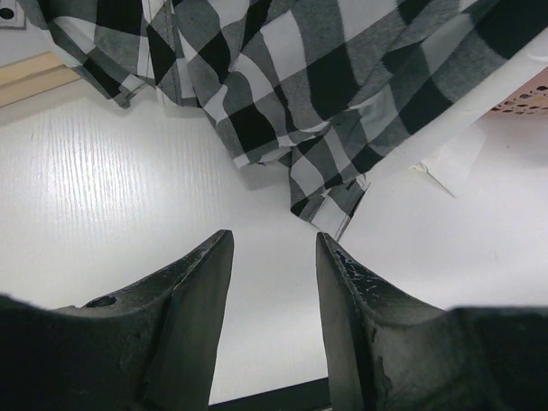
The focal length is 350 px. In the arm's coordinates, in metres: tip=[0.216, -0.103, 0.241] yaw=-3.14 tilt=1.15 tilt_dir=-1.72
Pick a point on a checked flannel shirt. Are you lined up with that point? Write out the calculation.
Checked flannel shirt: at (313, 74)
Going straight down, the gripper lands at: (222, 269)
Error right in the picture ≈ 0.025 m
Error up in the picture ≈ 0.108 m
Picture right, in the arm's axes = (cos(yaw), sin(yaw)) = (cos(-3.14), sin(-3.14)) = (-1.000, -0.002)
Picture up, in the arm's axes = (-sin(yaw), cos(yaw)) = (0.002, -1.000)
Move = error right · picture right + error up · picture up = 0.025 · (-1.000, -0.002) + 0.108 · (0.002, -1.000) = (-0.025, -0.108) m
Target = tip + move = (0.216, -0.103) + (-0.025, -0.108) = (0.191, -0.211) m
Distance to move = √((-0.025)² + (-0.108)²) = 0.111 m
Lined up (within 0.02 m)? 0.111 ≥ 0.02, so no
